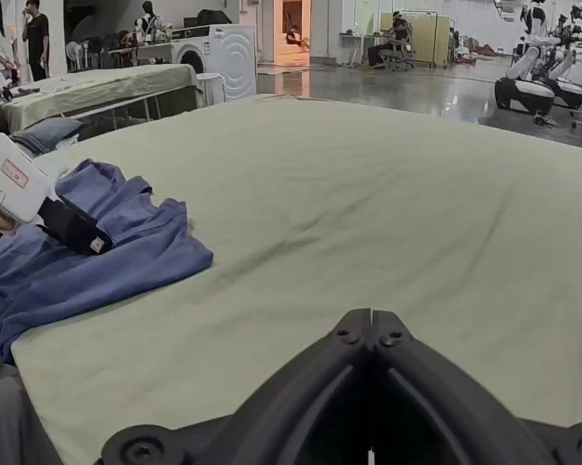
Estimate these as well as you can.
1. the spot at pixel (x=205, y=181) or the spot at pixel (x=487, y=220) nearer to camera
the spot at pixel (x=487, y=220)
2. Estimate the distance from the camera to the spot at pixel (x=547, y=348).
9.2 inches
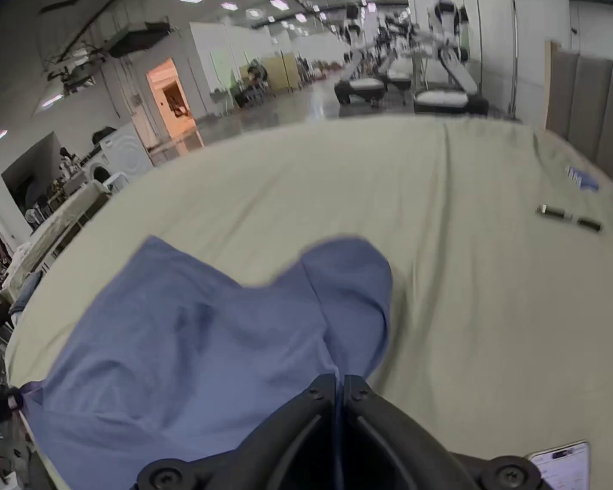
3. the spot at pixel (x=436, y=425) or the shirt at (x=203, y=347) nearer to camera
the spot at pixel (x=436, y=425)
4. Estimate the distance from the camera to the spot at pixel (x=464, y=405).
5.1 inches
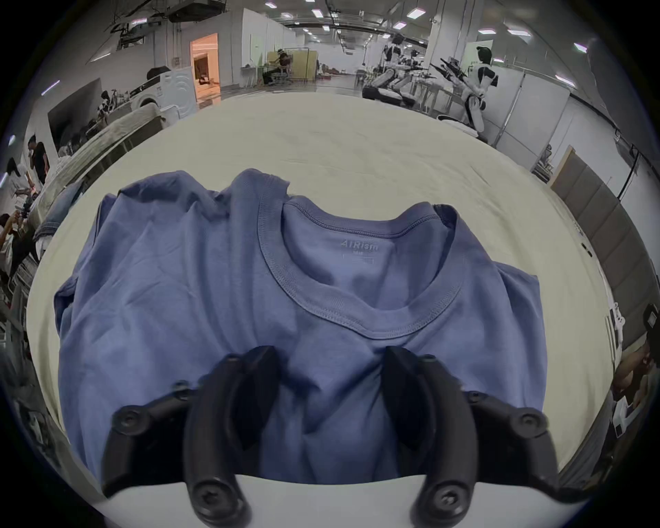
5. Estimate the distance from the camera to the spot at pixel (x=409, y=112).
23.2 inches
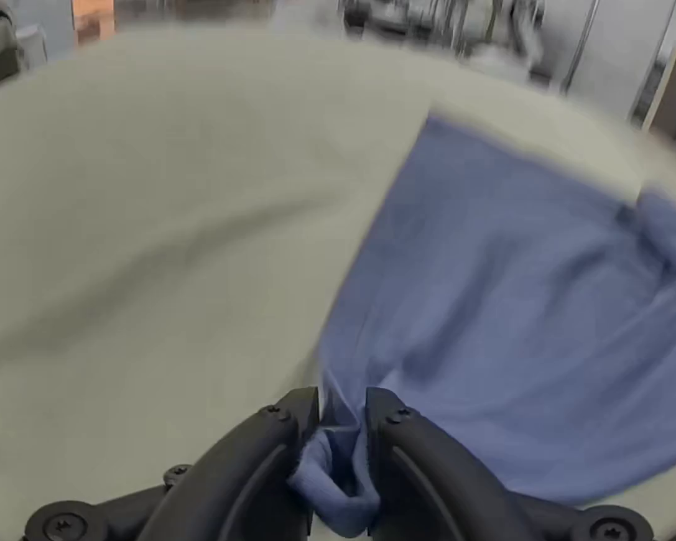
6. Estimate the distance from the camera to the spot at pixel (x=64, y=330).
8.0 inches
